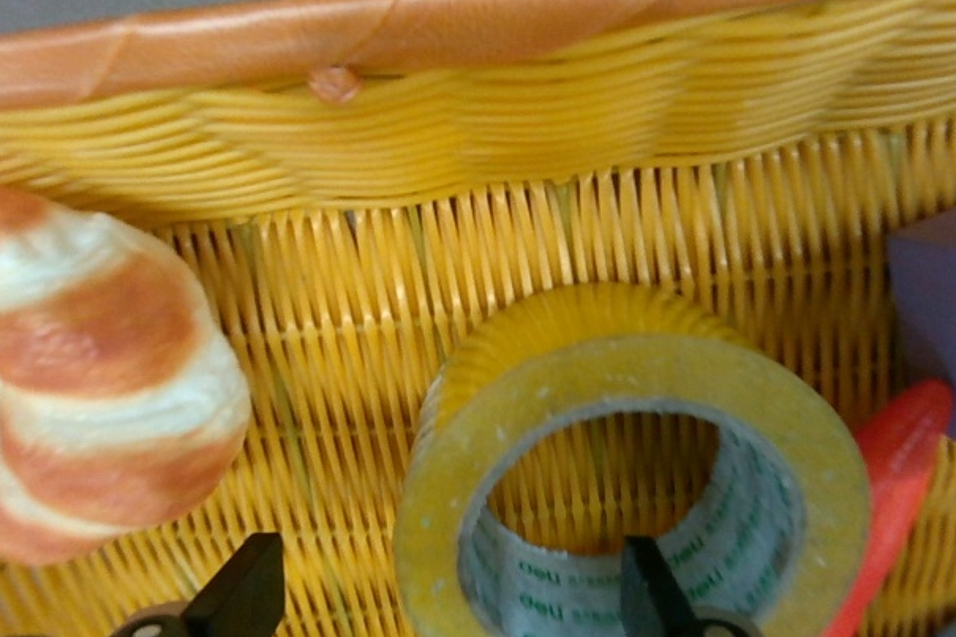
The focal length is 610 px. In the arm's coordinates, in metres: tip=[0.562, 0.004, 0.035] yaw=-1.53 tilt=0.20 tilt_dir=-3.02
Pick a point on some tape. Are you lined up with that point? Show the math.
Tape: pixel (612, 372)
Where the gripper would land: (451, 575)
Error right in the picture ≈ 0.038 m
Error up in the picture ≈ 0.063 m
Picture right, in the arm's axes = (cos(yaw), sin(yaw)) = (cos(-1.53), sin(-1.53)) = (0.041, -0.999)
Picture up, in the arm's axes = (-sin(yaw), cos(yaw)) = (0.999, 0.041)
Move = error right × picture right + error up × picture up = 0.038 × (0.041, -0.999) + 0.063 × (0.999, 0.041) = (0.064, -0.035) m
Target = tip + move = (0.562, 0.004) + (0.064, -0.035) = (0.626, -0.031) m
Length of the move = √(0.064² + (-0.035)²) = 0.073 m
Lined up (within 0.02 m)? 0.073 ≥ 0.02, so no
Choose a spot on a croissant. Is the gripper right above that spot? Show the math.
Croissant: pixel (90, 369)
Where the gripper would land: (451, 575)
Error right in the picture ≈ -0.072 m
Error up in the picture ≈ 0.066 m
Picture right, in the arm's axes = (cos(yaw), sin(yaw)) = (cos(-1.53), sin(-1.53)) = (0.041, -0.999)
Picture up, in the arm's axes = (-sin(yaw), cos(yaw)) = (0.999, 0.041)
Move = error right × picture right + error up × picture up = -0.072 × (0.041, -0.999) + 0.066 × (0.999, 0.041) = (0.063, 0.075) m
Target = tip + move = (0.562, 0.004) + (0.063, 0.075) = (0.625, 0.079) m
Length of the move = √(0.063² + 0.075²) = 0.098 m
Lined up (within 0.02 m)? 0.098 ≥ 0.02, so no
